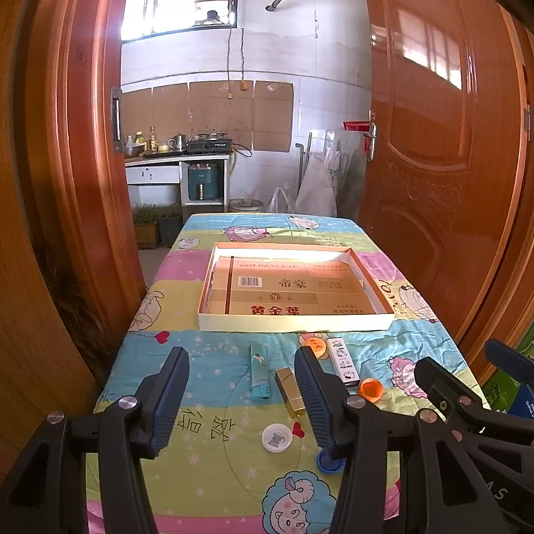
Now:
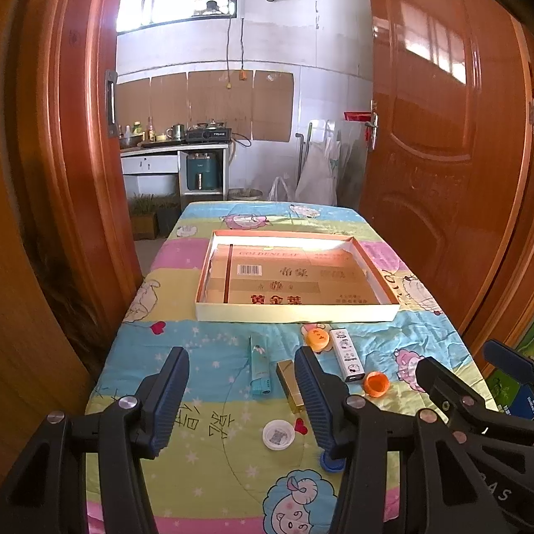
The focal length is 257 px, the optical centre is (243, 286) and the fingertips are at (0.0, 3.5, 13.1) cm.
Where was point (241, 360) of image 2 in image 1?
[241, 367]
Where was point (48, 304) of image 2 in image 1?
[57, 311]
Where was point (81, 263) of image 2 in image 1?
[87, 273]
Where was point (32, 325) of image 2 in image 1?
[41, 331]
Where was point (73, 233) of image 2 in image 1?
[80, 244]
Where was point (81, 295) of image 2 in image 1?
[87, 303]
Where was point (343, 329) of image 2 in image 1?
[340, 338]
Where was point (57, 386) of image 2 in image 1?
[64, 390]
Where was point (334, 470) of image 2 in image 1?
[331, 472]
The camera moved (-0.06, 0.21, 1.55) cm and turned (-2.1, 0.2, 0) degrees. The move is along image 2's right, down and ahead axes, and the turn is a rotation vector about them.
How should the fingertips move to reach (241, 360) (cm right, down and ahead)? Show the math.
Same point in image 1: (241, 367)
Lens distortion: small
With the camera's turn undone = (241, 367) rotated by (2.1, -0.2, 0) degrees = (240, 357)
Parallax in y = 357 − 360 = -3 px, too small to triangulate
Estimated depth ≈ 29.7 cm
Right of the camera ≈ -0.2 cm
Down from the camera ≈ 8.8 cm
From the fingertips = (right, down, depth) − fingertips = (-0.2, 8.8, 29.7) − (0.0, 3.5, 13.1) = (-0.2, 5.3, 16.6) cm
Between the fingers? no
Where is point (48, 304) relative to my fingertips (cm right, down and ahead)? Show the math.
Same point in image 1: (57, 311)
Lens distortion: too large to triangulate
Estimated depth ≈ 21.6 cm
Right of the camera ≈ -20.8 cm
Down from the camera ≈ 2.0 cm
From the fingertips = (right, down, depth) − fingertips = (-20.8, 2.0, 21.6) − (0.0, 3.5, 13.1) = (-20.8, -1.5, 8.5) cm
Between the fingers? no
